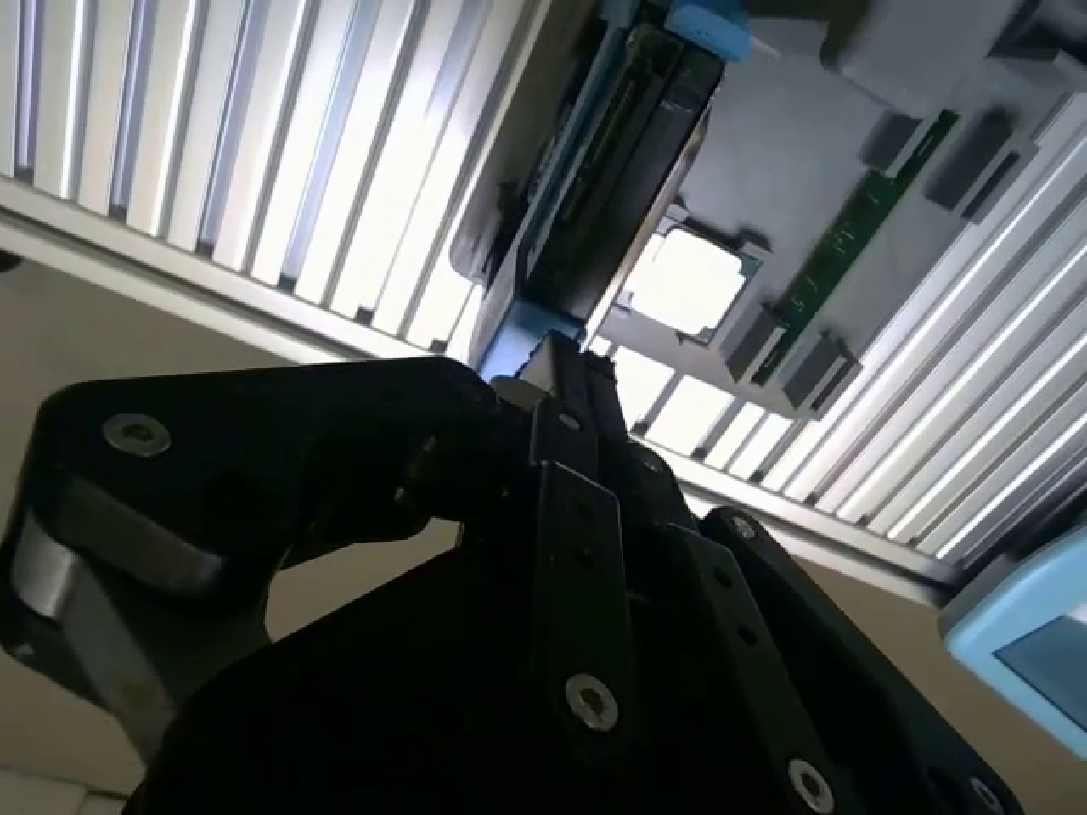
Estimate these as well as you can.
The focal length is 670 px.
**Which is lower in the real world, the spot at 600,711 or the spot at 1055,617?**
The spot at 1055,617 is lower.

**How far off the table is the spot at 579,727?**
Its height is 10.9 in.

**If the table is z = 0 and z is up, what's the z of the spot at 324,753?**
It's 11.0 in up.

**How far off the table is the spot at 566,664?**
It's 10.6 in up.

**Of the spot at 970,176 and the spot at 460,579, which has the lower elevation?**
The spot at 970,176 is lower.

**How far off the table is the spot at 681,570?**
Its height is 9.8 in.

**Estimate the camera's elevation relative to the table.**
The camera is at 12.3 in.

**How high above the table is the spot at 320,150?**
It's 0.0 in up.

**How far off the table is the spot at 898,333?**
Its height is 0.0 in.

